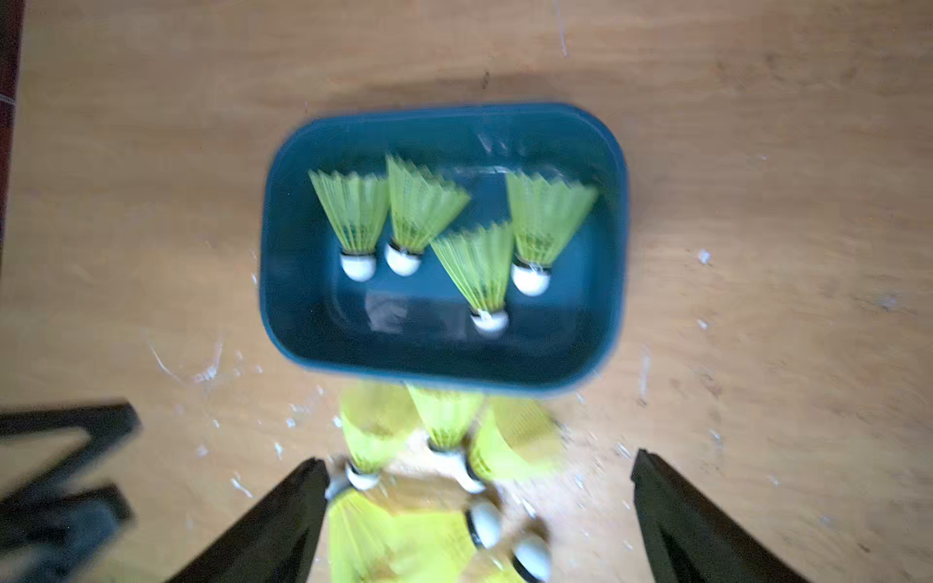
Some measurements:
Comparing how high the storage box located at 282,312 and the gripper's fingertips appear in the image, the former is higher.
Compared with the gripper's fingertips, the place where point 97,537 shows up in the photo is lower.
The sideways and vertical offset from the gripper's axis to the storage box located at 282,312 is 13.9 cm left and 3.3 cm down.
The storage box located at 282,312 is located 20.2 cm from the end effector's fingertips.
